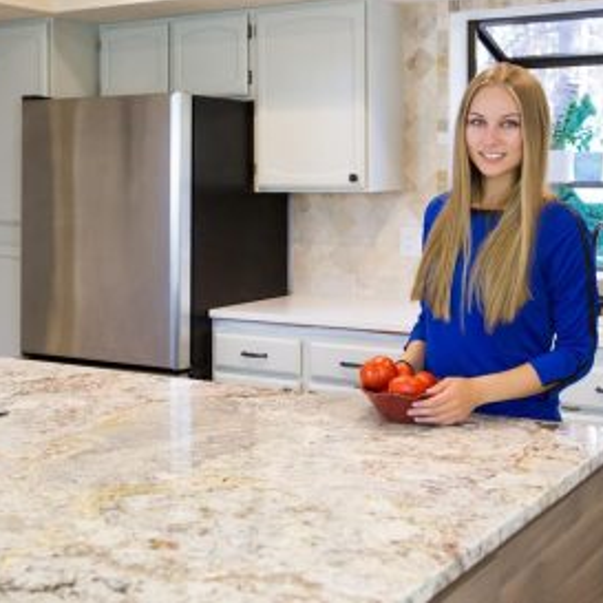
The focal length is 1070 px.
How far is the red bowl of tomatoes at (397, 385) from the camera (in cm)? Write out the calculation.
Edges: (362, 363), (420, 399)
Actual size: about 12.5 cm
Apparent size = sqrt((420 - 362)^2 + (399 - 363)^2) = 68 px
Distance = focal length * actual size / apparent size = 1070 * 12.5 / 68 = 196.7 cm
